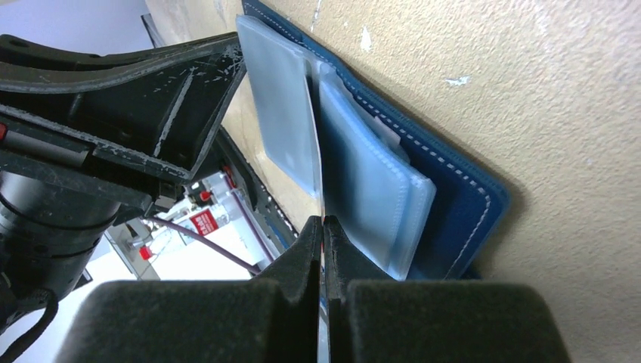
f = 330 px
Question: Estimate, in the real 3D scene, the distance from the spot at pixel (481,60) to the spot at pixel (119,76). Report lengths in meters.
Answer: 0.156 m

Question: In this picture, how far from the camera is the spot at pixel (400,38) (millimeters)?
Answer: 93 mm

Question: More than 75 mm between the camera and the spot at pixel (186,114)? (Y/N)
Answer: Y

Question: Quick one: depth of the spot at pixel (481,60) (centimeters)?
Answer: 7.5 cm

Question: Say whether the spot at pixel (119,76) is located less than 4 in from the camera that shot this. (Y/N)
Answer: N

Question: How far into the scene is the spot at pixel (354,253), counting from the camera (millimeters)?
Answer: 97 mm

